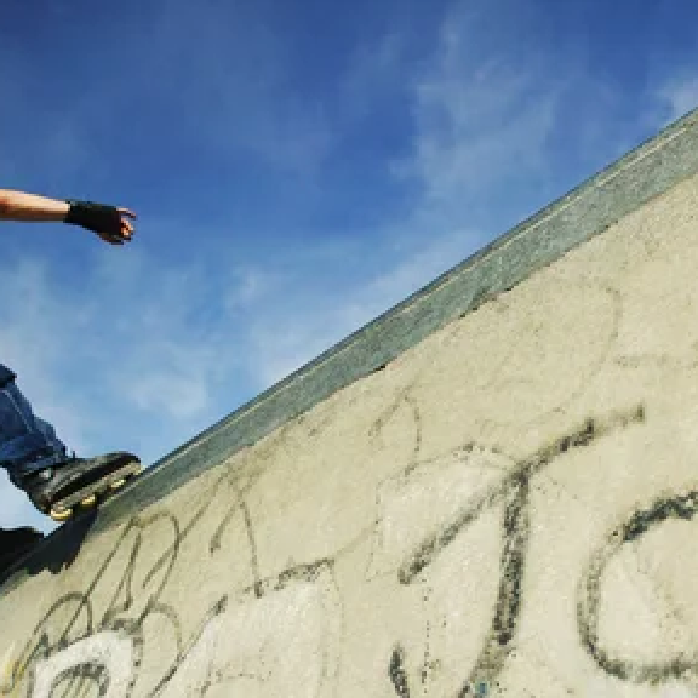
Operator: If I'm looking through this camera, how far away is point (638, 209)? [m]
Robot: 1.67 m
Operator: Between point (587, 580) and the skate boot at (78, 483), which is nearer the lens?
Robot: point (587, 580)
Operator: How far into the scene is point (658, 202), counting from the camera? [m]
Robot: 1.64 m
